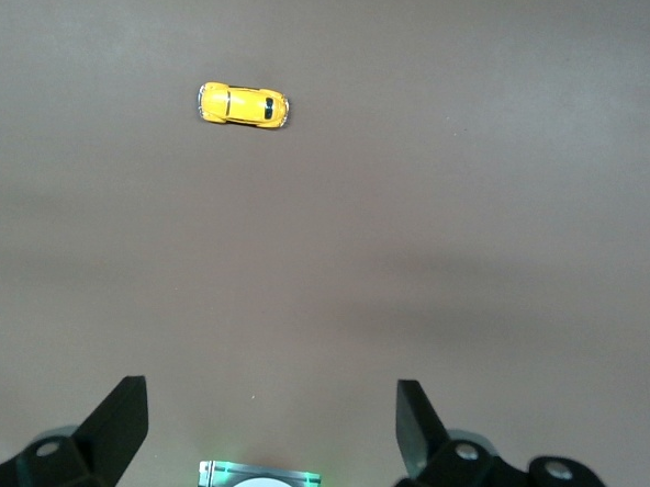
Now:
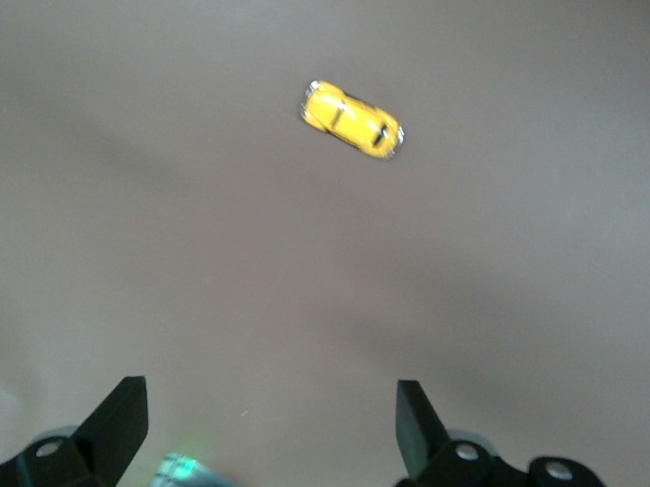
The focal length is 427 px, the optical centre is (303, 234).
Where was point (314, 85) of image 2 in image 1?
[202, 88]
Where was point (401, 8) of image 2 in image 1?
[247, 2]
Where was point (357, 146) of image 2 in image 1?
[254, 124]
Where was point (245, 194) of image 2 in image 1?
[180, 201]
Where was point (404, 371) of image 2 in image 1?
[373, 302]
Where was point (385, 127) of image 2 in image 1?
[271, 100]
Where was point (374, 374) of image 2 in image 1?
[349, 315]
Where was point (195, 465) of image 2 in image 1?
[230, 466]
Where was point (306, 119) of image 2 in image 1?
[206, 117]
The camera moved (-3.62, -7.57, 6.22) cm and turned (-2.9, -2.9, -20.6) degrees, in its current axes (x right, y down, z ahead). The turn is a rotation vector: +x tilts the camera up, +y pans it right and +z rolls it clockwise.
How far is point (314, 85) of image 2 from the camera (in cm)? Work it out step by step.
Match in image 1: (202, 88)
Lens distortion: small
Without the rotation = (202, 88) rotated by (2.9, 2.9, 20.6) degrees = (284, 42)
Shift in y = 42 - 85 = -43 px
Pixels from centre = 42 - 234 = -192 px
Depth = (focal length × move down - pixels from centre × move ahead) / shift = (427 × (-7.57) - (-192) × 6.22) / (-43) = (-3232.39 - (-1194.24)) / (-43) = -2038.15 / (-43) = 47.4 cm
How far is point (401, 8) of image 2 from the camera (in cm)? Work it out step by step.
Match in image 1: (247, 2)
Lens distortion: small
Without the rotation = (247, 2) rotated by (2.9, 2.9, 20.6) degrees = (358, -28)
Shift in x = 358 - 401 = -43 px
Pixels from centre = 358 - 303 = 55 px
Depth = (focal length × move right - pixels from centre × move ahead) / shift = (427 × (-3.62) - 55 × 6.22) / (-43) = (-1545.74 - 342.1) / (-43) = -1887.84 / (-43) = 43.9 cm
